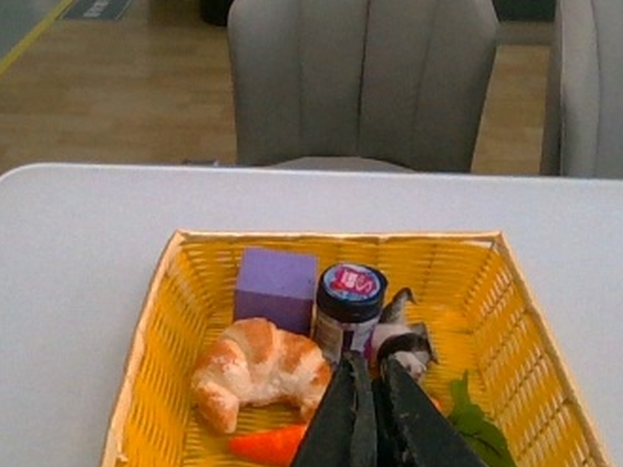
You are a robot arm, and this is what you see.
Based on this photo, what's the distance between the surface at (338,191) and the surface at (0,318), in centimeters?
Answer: About 37.2 cm apart.
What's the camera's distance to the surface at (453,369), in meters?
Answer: 0.574 m or so.
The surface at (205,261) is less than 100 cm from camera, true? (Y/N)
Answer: Y
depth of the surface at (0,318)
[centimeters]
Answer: Maybe 63.4 cm.
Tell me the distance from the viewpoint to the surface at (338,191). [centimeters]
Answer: Roughly 83.2 cm.
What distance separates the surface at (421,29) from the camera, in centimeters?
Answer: That's 119.7 cm.
